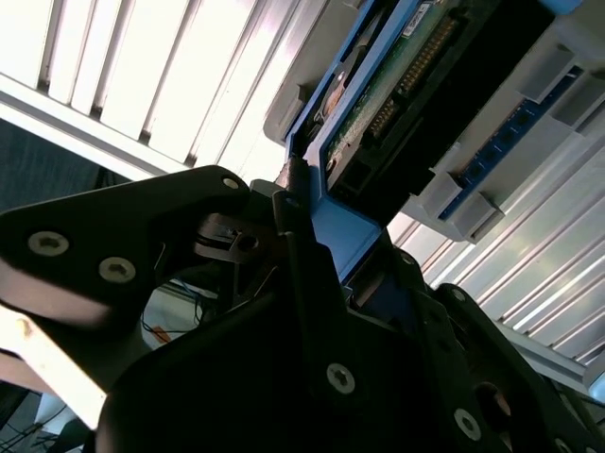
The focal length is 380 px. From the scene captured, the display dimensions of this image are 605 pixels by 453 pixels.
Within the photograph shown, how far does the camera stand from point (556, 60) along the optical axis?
248 millimetres

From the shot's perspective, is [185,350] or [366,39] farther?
[366,39]

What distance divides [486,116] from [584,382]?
34.3cm

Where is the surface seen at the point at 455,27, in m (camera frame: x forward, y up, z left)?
(0.099, 0.053, -0.041)

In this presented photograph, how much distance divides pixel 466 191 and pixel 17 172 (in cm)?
143.9

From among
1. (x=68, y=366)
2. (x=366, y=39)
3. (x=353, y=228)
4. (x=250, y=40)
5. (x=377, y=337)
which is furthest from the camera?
(x=250, y=40)

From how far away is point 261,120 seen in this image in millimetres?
290

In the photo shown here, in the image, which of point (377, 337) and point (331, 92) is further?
point (331, 92)

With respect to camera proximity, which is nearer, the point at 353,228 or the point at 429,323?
the point at 429,323

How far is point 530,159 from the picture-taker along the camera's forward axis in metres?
0.295

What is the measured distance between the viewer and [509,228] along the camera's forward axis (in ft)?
1.106

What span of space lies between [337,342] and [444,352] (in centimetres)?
2.8

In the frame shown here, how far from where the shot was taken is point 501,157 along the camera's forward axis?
26.7cm

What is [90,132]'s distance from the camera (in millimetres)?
298

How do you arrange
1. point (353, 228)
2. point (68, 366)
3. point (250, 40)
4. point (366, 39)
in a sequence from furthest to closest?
point (250, 40)
point (366, 39)
point (353, 228)
point (68, 366)

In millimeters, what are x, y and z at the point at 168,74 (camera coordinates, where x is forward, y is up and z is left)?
(273, 111, 98)

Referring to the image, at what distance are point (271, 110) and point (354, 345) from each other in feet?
0.782

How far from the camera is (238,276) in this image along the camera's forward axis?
0.347 feet

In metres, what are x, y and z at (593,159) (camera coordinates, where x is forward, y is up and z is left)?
(0.301, 0.053, -0.238)

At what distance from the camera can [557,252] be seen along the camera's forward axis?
13.78 inches

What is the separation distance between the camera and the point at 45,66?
0.272m

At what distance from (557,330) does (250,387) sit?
45.7 cm

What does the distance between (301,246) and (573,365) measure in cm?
49.4
